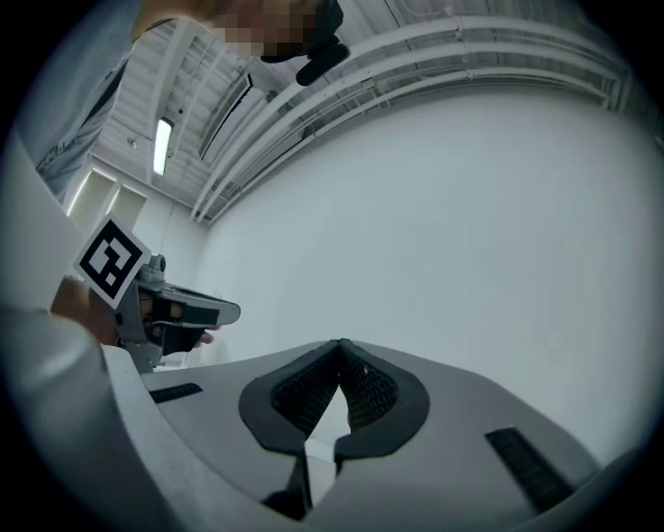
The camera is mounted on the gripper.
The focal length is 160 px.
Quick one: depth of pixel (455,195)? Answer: about 462 mm
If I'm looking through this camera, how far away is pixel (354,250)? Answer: about 632 mm
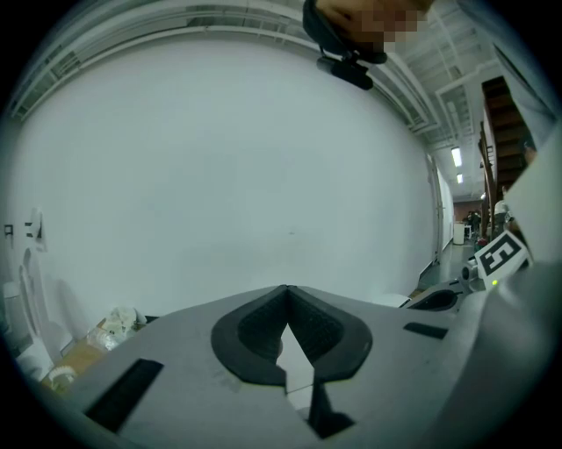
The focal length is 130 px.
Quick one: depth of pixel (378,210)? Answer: about 776 mm
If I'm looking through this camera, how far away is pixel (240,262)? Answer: about 494 mm
